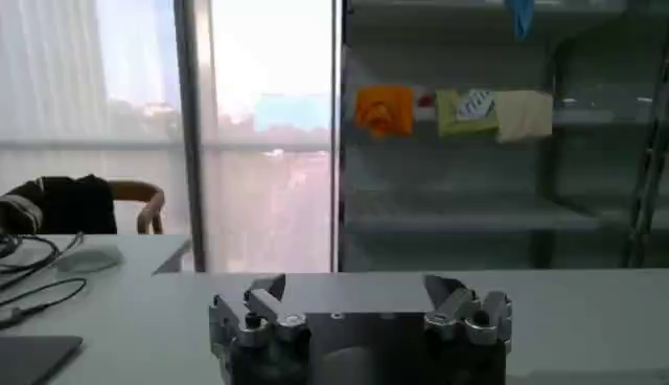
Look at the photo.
Could you tell me whether the cloth at pixel (x=384, y=104) would fit into a gap 360 millimeters wide? (yes/no)
Yes
Work out how far the cloth at pixel (x=384, y=104) is from the camera's viewpoint. In mm, please. Reply in plain English.
The cloth at pixel (x=384, y=104) appears at a camera distance of 1061 millimeters.
